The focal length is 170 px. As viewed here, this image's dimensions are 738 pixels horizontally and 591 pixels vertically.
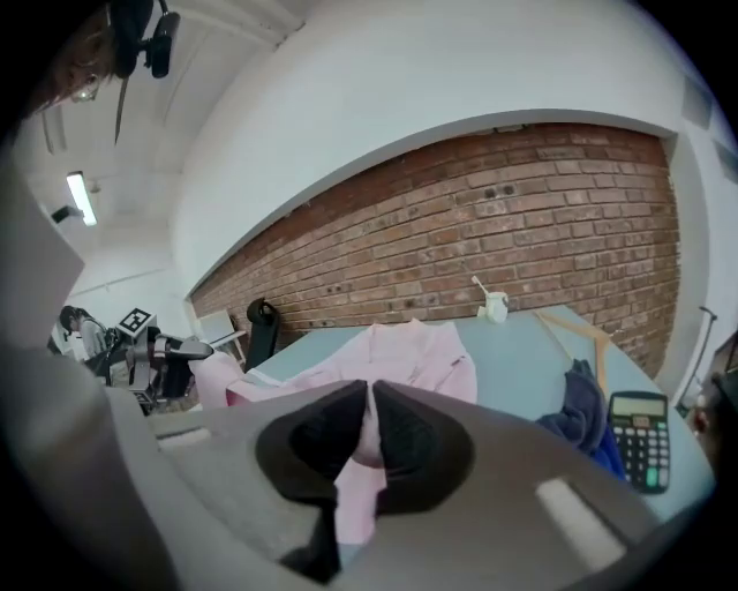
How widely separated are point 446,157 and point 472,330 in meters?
0.630

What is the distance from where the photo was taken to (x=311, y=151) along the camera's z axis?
0.566m

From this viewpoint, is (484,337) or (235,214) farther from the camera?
(235,214)

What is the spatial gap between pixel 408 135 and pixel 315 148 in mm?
374

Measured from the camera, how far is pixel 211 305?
182.0cm

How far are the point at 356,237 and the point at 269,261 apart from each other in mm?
677

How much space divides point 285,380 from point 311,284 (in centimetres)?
54.1

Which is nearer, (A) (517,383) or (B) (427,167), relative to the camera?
(A) (517,383)

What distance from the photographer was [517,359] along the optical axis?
33.2cm

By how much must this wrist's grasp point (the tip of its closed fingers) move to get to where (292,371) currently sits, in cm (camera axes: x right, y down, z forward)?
(-27.6, 21.7, 45.8)

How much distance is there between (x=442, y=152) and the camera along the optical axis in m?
0.511

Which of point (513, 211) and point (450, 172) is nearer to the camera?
point (513, 211)

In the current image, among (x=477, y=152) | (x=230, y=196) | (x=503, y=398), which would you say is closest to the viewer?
(x=503, y=398)

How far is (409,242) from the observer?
2.162 ft

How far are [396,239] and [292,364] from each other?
64.2cm

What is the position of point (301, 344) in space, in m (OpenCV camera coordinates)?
(-0.340, 0.238, 0.799)

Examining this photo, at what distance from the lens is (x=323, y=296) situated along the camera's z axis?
0.912 m

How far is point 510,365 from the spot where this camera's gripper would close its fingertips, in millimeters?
412

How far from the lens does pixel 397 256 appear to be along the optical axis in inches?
27.40

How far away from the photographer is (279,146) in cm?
61.0

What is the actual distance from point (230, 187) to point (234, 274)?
29.44 inches

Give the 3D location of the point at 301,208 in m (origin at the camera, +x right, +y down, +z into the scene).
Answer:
(-0.368, -0.462, 0.827)

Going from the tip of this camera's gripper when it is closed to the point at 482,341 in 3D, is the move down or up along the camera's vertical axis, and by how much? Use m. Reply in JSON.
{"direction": "down", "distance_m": 0.081}

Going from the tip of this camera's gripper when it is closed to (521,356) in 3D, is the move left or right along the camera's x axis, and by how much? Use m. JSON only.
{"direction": "right", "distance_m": 0.376}

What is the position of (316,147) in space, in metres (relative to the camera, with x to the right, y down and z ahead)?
(-0.218, -0.593, 0.552)

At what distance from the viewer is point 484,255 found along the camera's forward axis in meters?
0.556

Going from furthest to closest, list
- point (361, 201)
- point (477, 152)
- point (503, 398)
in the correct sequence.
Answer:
1. point (361, 201)
2. point (477, 152)
3. point (503, 398)
